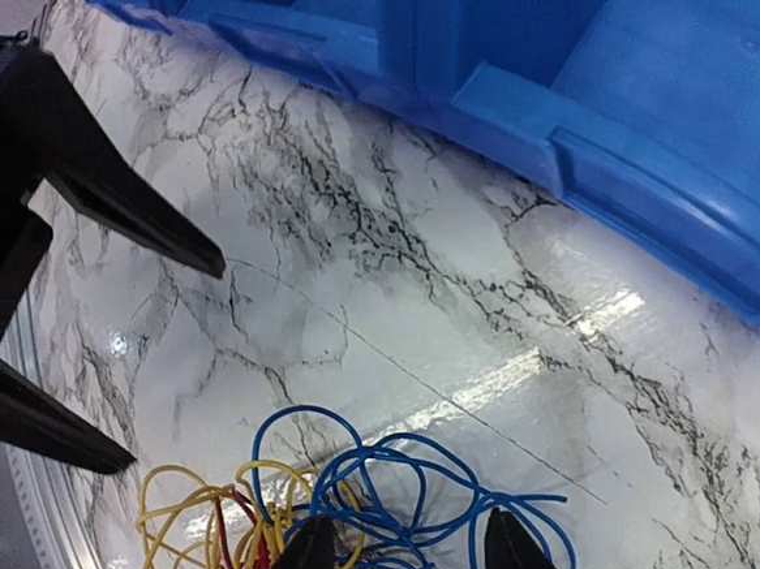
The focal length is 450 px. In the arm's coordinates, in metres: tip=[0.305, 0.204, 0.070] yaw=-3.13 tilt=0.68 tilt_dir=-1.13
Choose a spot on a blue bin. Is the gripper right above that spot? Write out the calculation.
Blue bin: pixel (673, 117)
Where the gripper would land: (463, 482)
Error right in the image ≈ 0.085 m
Error up in the image ≈ 0.124 m
Image right, in the arm's axes = (cos(yaw), sin(yaw)) = (cos(-3.13), sin(-3.13)) = (-1.000, -0.012)
Image up, in the arm's axes = (-sin(yaw), cos(yaw)) = (0.012, -1.000)
Move = error right · image right + error up · image up = 0.085 · (-1.000, -0.012) + 0.124 · (0.012, -1.000) = (-0.084, -0.125) m
Goal = tip + move = (0.305, 0.204) + (-0.084, -0.125) = (0.221, 0.079) m
Length of the move = √((-0.084)² + (-0.125)²) = 0.151 m
Lined up (within 0.02 m)? 0.151 ≥ 0.02, so no
